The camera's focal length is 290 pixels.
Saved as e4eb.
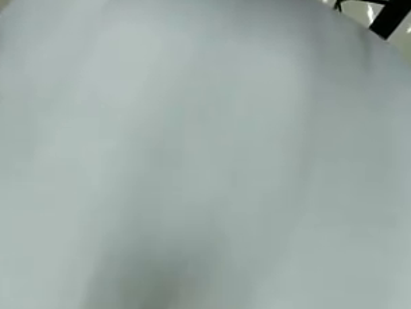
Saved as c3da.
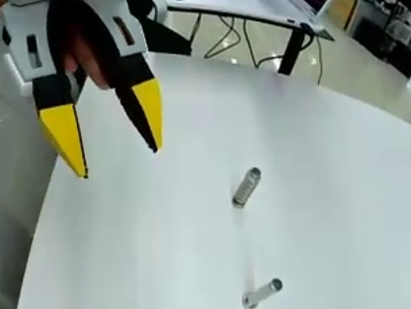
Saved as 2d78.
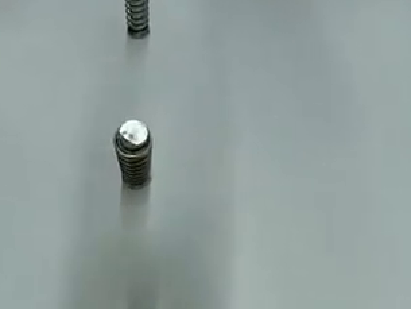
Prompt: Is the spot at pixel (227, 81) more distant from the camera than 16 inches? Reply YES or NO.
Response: NO

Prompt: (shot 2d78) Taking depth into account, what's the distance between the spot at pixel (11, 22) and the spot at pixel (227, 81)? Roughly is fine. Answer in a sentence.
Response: That's roughly 7 inches.

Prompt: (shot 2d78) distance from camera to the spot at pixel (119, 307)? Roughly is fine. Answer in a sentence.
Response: The spot at pixel (119, 307) sits about 5 inches away.

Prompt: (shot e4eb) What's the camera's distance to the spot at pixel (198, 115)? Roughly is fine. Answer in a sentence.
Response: It's about 7 inches away.

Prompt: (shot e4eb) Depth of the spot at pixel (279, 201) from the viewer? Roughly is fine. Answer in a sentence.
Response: It's about 7 inches away.

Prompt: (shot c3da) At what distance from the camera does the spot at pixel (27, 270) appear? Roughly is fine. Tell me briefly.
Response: About 9 inches.

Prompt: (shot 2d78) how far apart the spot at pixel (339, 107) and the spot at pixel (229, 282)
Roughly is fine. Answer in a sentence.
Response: I'd say 6 inches.

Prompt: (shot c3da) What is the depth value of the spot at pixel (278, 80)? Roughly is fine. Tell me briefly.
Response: Depth: 22 inches.

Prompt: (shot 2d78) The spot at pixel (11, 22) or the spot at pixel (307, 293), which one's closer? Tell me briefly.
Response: the spot at pixel (307, 293)

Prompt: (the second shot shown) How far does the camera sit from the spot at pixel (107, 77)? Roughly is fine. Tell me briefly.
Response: Estimated at 8 inches.

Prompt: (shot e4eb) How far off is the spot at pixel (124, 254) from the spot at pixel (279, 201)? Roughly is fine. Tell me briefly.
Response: About 4 inches, straight-line.

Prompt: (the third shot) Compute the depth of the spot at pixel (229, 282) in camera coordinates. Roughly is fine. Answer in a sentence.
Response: I'd say 6 inches.

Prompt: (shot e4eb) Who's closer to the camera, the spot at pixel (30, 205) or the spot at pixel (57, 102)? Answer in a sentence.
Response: The spot at pixel (30, 205) is nearer the lens.

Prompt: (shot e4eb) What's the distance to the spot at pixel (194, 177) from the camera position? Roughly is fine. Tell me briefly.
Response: Estimated at 7 inches.

